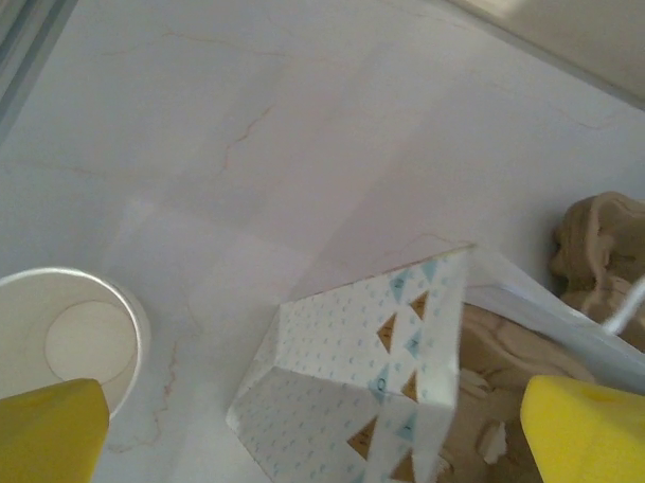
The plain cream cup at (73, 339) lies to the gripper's left.
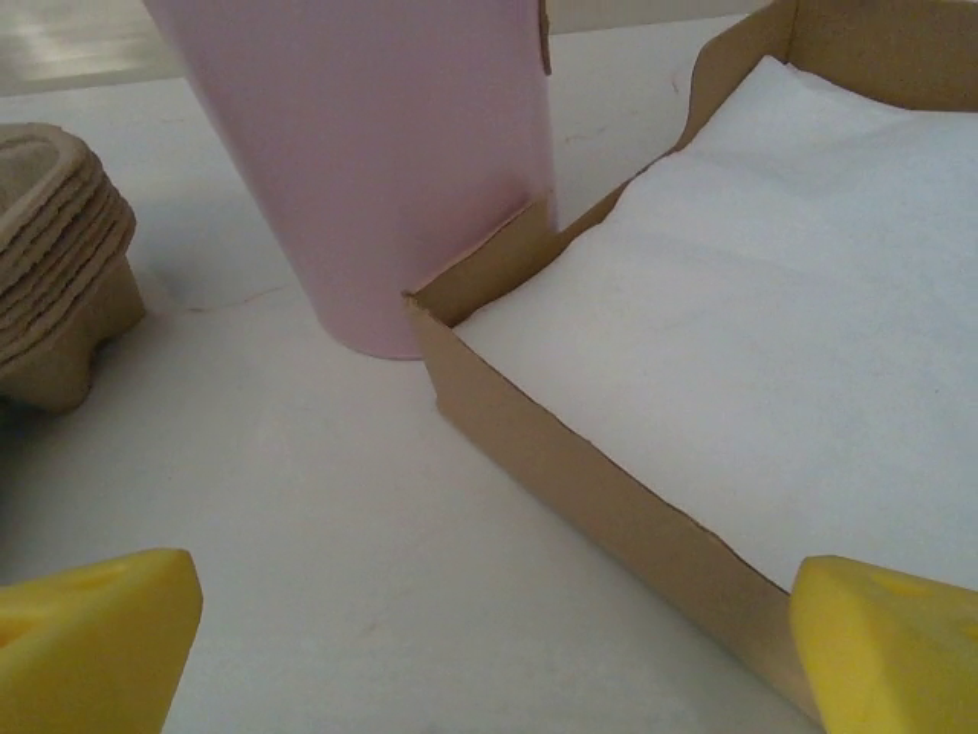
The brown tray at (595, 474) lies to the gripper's right.
